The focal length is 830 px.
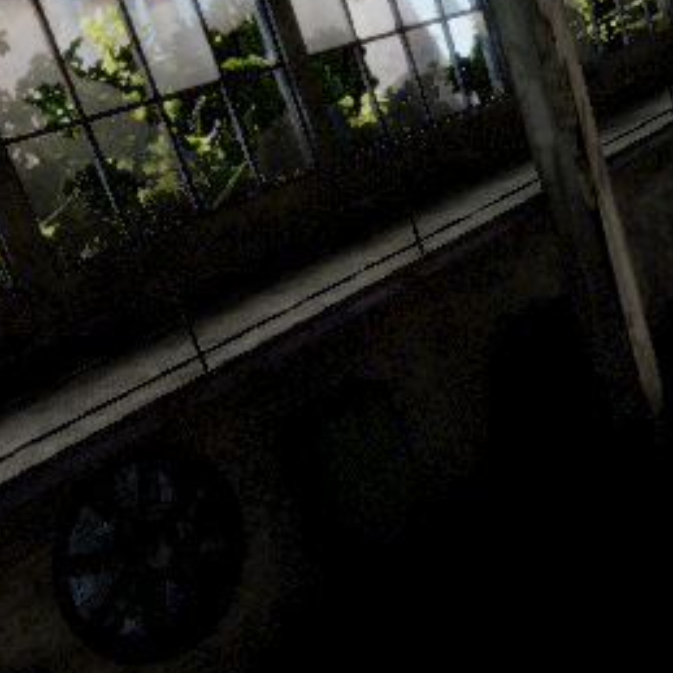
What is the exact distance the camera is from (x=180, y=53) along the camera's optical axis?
22.1 meters

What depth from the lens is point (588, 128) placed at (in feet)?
28.0

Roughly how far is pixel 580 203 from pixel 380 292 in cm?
254

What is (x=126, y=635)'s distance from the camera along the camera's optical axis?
866 centimetres

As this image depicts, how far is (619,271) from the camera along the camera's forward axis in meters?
8.77

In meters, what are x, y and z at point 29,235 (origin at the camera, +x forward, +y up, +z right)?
(7.68, 0.93, -2.89)

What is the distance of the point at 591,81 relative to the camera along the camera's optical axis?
14.3m

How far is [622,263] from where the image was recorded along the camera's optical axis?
8.81 m

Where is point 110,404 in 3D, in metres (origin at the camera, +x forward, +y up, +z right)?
(5.44, -0.46, -1.52)

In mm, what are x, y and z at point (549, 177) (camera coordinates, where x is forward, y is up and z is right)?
(8650, 1569, 2125)

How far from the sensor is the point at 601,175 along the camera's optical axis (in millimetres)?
8639

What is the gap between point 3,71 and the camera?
2937 inches

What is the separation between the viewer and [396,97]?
1232 inches
